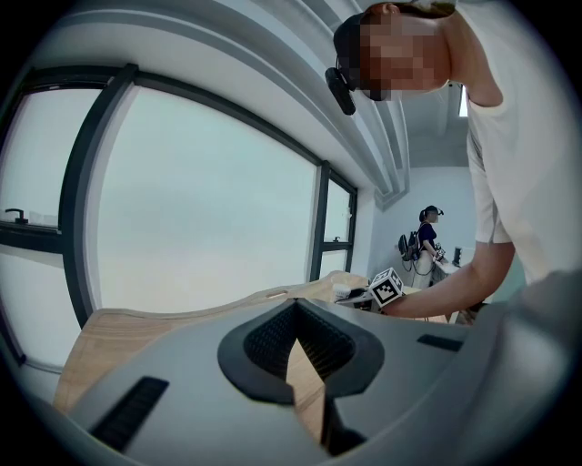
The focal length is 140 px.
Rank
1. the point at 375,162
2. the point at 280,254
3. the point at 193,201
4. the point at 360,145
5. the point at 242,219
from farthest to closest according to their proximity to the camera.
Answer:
the point at 375,162
the point at 360,145
the point at 280,254
the point at 242,219
the point at 193,201

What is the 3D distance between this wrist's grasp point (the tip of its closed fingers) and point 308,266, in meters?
1.300

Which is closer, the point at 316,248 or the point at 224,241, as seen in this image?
the point at 224,241

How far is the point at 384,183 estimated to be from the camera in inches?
81.78

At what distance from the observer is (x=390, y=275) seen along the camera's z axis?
306 millimetres

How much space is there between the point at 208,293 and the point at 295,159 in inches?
48.43

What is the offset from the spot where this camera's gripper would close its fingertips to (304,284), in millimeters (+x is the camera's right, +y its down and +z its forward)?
(57, 245, 645)

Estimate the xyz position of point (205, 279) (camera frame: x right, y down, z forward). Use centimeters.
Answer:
(-51.3, 28.0, 70.4)

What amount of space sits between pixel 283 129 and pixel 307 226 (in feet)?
2.863

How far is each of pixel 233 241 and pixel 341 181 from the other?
1.419 meters

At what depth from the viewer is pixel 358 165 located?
130.5 cm

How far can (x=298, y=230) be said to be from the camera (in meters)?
1.257

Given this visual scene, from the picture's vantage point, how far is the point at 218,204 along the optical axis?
2.423 ft

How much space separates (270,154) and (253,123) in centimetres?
25.7

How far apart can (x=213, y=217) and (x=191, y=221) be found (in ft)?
0.405

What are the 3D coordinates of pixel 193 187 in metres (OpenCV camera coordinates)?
(-0.533, -0.237, 0.626)

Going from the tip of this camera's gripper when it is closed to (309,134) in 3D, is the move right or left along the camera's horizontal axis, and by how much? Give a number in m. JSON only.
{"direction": "right", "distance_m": 0.122}

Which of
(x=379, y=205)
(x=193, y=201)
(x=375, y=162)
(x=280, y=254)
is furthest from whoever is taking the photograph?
(x=379, y=205)

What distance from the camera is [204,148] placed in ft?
2.077

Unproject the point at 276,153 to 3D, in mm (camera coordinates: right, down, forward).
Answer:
(-126, -627, 1002)

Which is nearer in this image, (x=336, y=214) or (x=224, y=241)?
(x=224, y=241)

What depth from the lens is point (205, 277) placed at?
708 millimetres

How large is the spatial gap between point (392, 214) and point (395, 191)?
0.463 m

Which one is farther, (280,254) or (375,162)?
(375,162)

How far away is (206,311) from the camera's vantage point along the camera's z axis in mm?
377

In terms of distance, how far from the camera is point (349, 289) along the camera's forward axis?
398mm

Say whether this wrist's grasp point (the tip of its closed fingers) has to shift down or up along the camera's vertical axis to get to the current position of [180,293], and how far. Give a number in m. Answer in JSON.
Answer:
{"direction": "down", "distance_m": 0.286}
